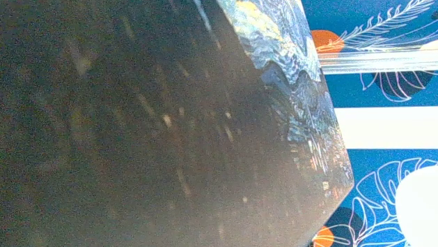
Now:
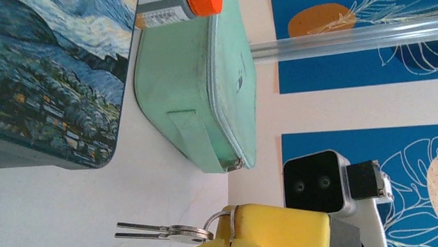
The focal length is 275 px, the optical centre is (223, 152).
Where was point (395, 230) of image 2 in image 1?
[366, 243]
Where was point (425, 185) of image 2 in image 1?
[393, 203]
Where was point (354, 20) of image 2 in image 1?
[341, 46]
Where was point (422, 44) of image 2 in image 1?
[398, 73]
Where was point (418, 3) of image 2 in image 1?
[399, 38]
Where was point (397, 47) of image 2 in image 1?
[377, 74]
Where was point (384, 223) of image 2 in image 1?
[358, 237]
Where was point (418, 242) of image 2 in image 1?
out of view
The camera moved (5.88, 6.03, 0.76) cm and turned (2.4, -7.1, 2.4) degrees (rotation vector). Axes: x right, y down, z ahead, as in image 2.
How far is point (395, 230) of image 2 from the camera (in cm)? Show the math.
Same point in image 1: (366, 243)
Lens distortion: small
Without the rotation = (366, 243) rotated by (-2.4, 7.1, -2.4) degrees = (420, 256)
Shift in y = 256 - 230 = 26 px
Pixels from centre = 256 - 152 = 104 px
Depth = (focal length × move down - pixels from centre × move ahead) / shift = (275 × 6.03 - 104 × 0.76) / 26 = (1658.25 - 79.04) / 26 = 1579.21 / 26 = 60.7 cm
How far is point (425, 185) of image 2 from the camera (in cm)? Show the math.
Same point in image 1: (393, 203)
Lens distortion: small
Without the rotation = (393, 203) rotated by (-2.4, 7.1, -2.4) degrees = (449, 212)
Shift in y = 212 - 185 = 27 px
Pixels from centre = 212 - 152 = 60 px
Depth = (focal length × move down - pixels from centre × move ahead) / shift = (275 × 6.03 - 60 × 0.76) / 27 = (1658.25 - 45.6) / 27 = 1612.65 / 27 = 59.7 cm
